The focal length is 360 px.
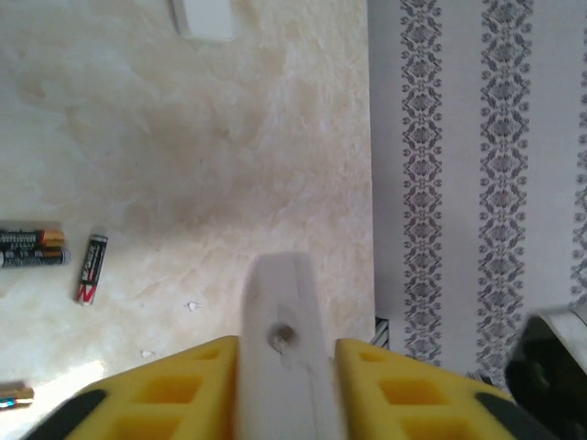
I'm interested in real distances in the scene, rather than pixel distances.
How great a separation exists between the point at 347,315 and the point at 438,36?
508mm

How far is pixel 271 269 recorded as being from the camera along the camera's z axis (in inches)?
3.47

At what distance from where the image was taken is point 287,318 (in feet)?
0.252

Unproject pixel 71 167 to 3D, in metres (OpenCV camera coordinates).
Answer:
(-0.129, -0.033, 0.215)

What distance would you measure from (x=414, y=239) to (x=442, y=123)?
221mm

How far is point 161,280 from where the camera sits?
0.272m

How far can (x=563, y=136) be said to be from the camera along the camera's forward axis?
0.555 metres

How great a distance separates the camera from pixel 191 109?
29.1 centimetres

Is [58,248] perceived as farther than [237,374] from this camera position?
Yes

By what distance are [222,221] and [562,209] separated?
0.554m

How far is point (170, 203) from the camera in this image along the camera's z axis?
0.277 metres

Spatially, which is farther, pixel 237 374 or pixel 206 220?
pixel 206 220

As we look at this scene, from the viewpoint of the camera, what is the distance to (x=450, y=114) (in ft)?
2.083

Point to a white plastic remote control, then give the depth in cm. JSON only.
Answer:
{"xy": [280, 312], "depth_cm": 7.8}

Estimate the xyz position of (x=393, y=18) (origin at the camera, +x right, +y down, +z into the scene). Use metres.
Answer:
(0.197, -0.379, 0.662)

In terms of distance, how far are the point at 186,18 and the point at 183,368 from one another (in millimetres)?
273

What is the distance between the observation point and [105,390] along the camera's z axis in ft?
0.209
